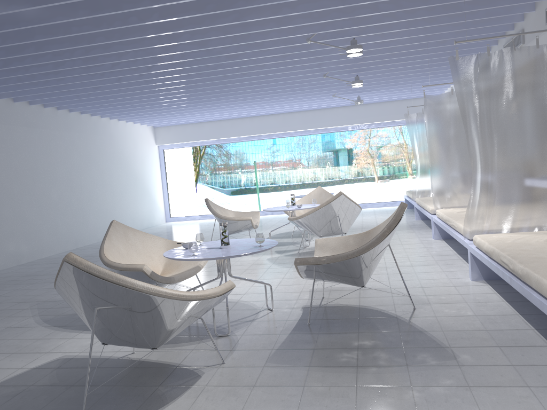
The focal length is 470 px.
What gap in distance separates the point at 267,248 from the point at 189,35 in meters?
2.74

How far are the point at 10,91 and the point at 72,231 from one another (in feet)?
9.36

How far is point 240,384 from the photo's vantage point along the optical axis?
7.78 ft

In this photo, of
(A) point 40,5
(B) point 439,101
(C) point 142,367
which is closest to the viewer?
(C) point 142,367

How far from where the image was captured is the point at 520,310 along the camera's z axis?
122 inches

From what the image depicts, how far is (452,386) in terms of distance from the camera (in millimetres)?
2150

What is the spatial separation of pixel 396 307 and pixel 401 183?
385 inches

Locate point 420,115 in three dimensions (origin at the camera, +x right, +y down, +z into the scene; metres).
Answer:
(2.54, -1.54, 8.17)

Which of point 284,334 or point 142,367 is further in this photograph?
point 284,334

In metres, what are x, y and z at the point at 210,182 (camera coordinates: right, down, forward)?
(-1.82, -0.66, 13.76)

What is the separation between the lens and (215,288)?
2.43 meters

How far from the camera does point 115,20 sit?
4.24 metres

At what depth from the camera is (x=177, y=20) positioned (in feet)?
14.7

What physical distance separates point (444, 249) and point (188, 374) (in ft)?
12.3

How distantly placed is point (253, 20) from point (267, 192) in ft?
30.1

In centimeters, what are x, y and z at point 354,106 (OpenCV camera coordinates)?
(189, -231, 1109)

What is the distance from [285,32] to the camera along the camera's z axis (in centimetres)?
500

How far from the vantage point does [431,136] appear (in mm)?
6044

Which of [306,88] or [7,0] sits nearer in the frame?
[7,0]

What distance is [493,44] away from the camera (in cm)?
623

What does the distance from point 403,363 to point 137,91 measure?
239 inches

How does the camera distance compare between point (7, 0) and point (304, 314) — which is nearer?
point (304, 314)

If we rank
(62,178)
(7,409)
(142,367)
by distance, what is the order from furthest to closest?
(62,178)
(142,367)
(7,409)
